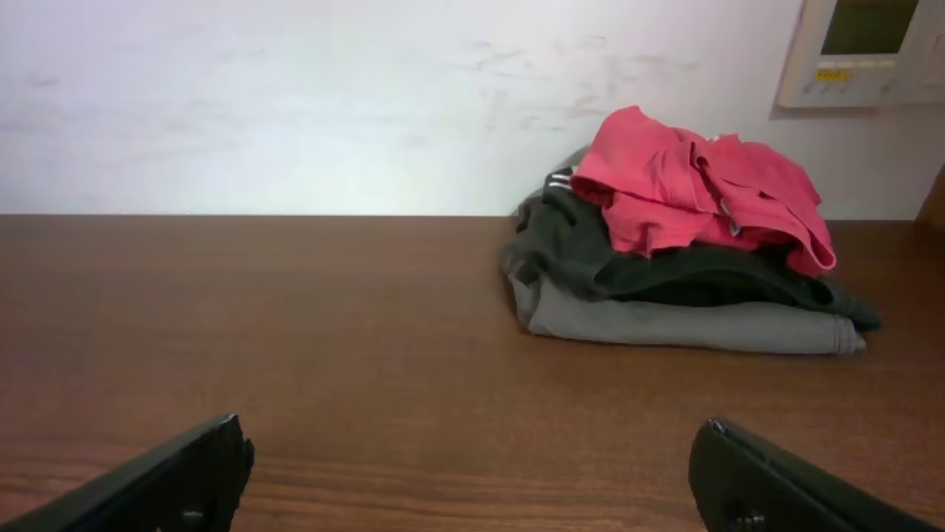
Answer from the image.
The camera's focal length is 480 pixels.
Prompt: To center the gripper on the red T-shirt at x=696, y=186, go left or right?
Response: That's right.

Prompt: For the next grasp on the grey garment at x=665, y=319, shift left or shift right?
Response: Right.

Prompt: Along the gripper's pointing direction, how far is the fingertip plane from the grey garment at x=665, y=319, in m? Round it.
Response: Approx. 0.26 m.

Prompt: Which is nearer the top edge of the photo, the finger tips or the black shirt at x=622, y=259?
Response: The black shirt at x=622, y=259 is nearer the top of the photo than the finger tips.

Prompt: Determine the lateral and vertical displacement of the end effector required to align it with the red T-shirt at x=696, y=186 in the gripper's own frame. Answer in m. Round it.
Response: Go 0.19 m right and 0.03 m down.

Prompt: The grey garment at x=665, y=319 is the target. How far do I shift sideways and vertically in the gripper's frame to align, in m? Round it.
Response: Move 0.16 m right and 0.13 m down.

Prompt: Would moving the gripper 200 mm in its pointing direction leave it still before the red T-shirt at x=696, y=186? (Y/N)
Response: Y

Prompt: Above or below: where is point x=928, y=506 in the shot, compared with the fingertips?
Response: Point x=928, y=506 appears below the fingertips in the shot.

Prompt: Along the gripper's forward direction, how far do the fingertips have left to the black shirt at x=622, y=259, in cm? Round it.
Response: Around 29 cm to go.

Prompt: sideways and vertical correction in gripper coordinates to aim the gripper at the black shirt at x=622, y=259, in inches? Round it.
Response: You'd move 5 in right and 3 in down.

